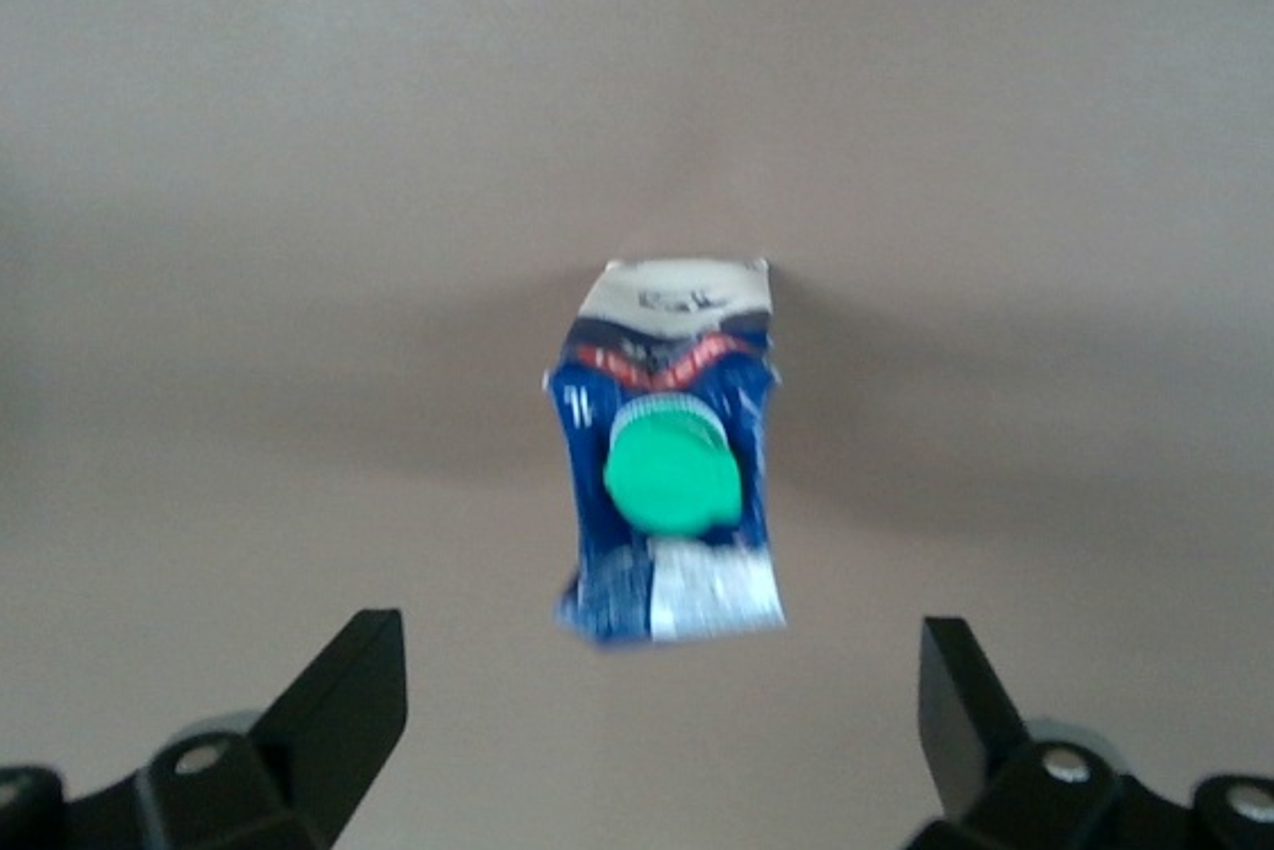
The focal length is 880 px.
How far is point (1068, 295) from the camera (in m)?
0.409
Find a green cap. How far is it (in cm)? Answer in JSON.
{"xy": [669, 474], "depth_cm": 22.3}
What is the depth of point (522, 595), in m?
0.447
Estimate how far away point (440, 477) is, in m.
0.435
